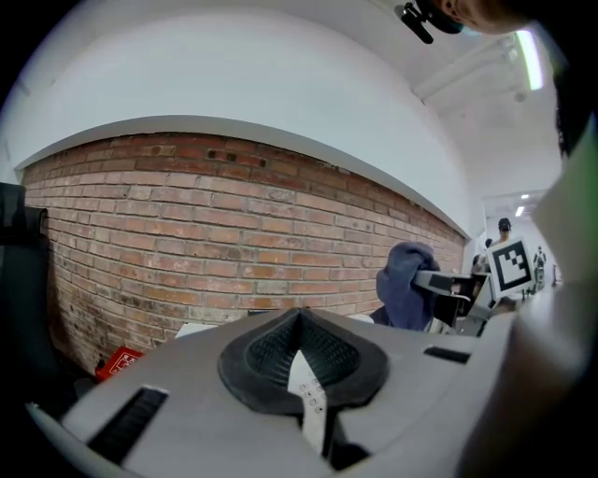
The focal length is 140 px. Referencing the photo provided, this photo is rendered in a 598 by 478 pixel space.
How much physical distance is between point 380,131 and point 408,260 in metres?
0.689

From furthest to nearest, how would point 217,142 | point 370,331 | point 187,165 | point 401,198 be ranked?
point 401,198
point 217,142
point 187,165
point 370,331

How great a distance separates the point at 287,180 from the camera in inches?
20.65

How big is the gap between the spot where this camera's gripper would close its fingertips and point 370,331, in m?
0.054

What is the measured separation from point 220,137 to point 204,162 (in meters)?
0.122

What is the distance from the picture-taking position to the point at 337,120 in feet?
1.445

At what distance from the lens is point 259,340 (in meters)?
0.062

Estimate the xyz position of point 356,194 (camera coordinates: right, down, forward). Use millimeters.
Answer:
(280, -216, 637)

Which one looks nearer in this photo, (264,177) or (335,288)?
(264,177)

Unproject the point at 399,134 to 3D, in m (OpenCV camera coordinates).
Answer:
(0.575, -0.596, 0.591)

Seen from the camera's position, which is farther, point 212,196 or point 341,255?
point 341,255

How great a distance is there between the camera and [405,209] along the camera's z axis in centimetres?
78.3

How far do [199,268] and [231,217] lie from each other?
0.692 ft

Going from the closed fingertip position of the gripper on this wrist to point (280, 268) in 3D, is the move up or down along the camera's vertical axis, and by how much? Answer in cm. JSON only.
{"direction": "down", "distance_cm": 5.6}

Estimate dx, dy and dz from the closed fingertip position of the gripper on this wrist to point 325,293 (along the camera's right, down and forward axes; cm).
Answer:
(10.9, 18.3, 47.1)

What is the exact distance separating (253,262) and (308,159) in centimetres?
47.8

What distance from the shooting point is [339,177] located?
604 mm

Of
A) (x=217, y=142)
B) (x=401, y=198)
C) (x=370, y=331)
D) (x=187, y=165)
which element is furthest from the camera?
(x=401, y=198)

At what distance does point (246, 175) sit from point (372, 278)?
75.3 centimetres

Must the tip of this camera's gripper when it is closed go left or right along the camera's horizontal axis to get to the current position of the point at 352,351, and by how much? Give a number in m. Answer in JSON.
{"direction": "right", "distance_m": 0.018}

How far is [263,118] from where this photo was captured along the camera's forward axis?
1.146ft

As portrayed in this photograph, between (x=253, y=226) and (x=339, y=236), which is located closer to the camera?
(x=253, y=226)

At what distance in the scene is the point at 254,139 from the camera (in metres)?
0.428

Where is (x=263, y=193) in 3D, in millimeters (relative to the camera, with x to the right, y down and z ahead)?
(-131, -168, 496)

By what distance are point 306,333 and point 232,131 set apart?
565 millimetres

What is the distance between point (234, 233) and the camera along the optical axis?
18.24 inches

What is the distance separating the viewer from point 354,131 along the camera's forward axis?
0.468m
